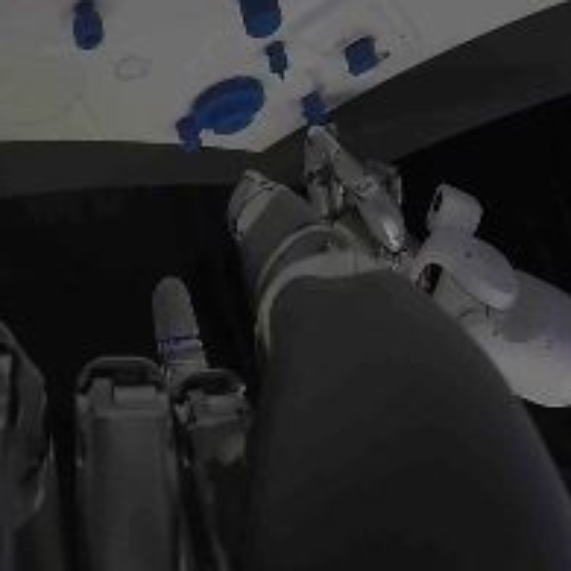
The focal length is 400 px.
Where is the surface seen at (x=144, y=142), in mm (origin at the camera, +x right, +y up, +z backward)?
(-130, 109, -346)

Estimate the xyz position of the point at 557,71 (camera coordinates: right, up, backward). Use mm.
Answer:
(398, 263, -472)

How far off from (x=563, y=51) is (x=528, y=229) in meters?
0.810

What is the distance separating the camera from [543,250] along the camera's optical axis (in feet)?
3.544

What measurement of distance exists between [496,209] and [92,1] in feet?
3.986

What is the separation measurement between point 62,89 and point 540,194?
129.0 cm

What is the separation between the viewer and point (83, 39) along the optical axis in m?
0.148

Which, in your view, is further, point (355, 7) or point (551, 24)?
point (551, 24)

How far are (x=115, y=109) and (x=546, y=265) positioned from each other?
1243 mm

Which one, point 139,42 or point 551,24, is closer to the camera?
point 139,42

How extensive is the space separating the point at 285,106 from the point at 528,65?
33.0 centimetres

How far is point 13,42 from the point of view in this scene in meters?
0.159

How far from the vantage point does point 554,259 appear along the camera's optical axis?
42.18 inches

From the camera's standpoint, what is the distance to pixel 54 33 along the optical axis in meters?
0.153

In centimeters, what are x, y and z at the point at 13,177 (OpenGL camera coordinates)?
(-23.5, 8.0, -28.9)

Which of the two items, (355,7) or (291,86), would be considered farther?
(291,86)

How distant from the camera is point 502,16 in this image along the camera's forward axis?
290 millimetres

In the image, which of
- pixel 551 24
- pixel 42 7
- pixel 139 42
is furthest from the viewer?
pixel 551 24

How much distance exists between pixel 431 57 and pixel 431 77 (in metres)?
0.065

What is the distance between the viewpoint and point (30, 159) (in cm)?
27.8

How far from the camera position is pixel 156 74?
0.827 feet

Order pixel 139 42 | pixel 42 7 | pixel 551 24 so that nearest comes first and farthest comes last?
pixel 42 7 → pixel 139 42 → pixel 551 24

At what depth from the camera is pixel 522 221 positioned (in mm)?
1096
